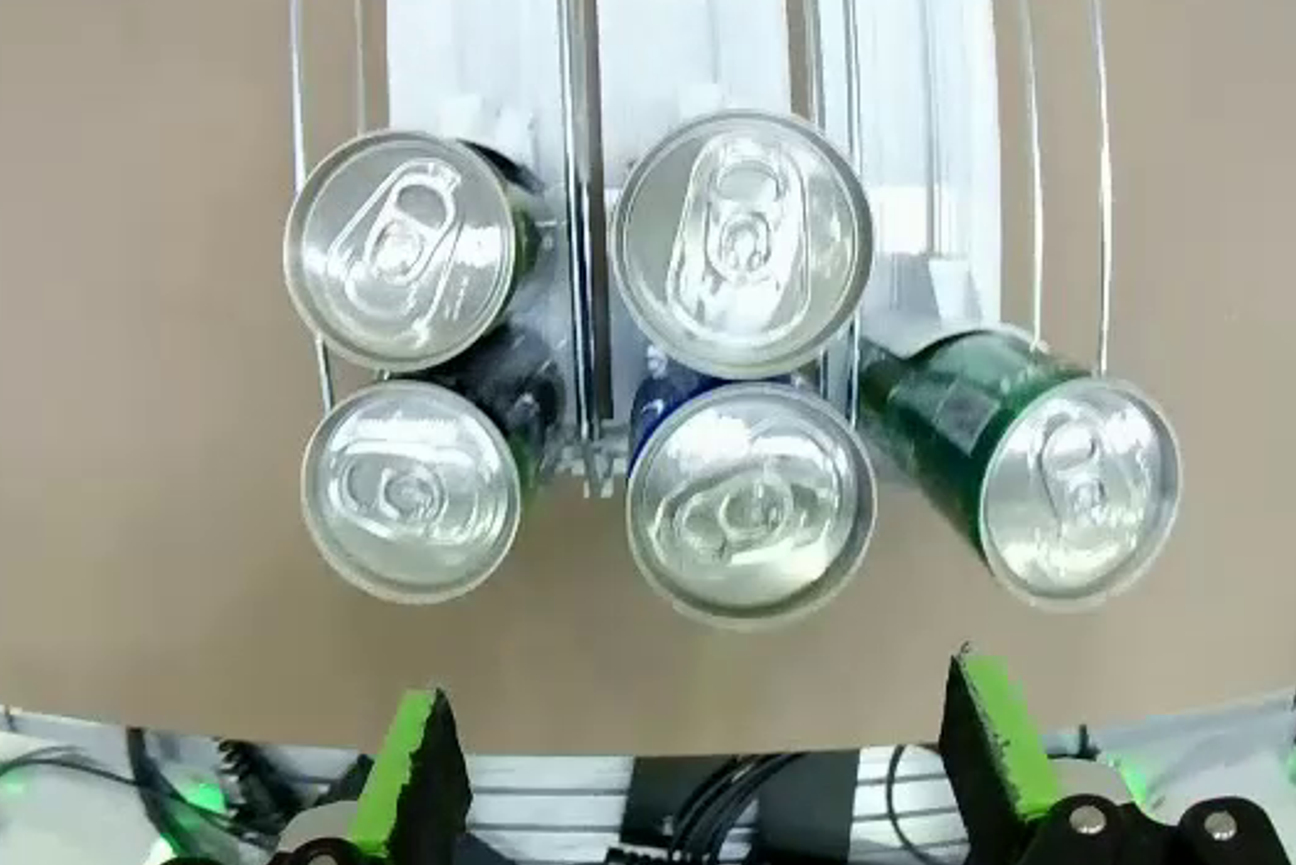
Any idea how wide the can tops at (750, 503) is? 0.051 m
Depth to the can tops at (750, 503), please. 0.178 m
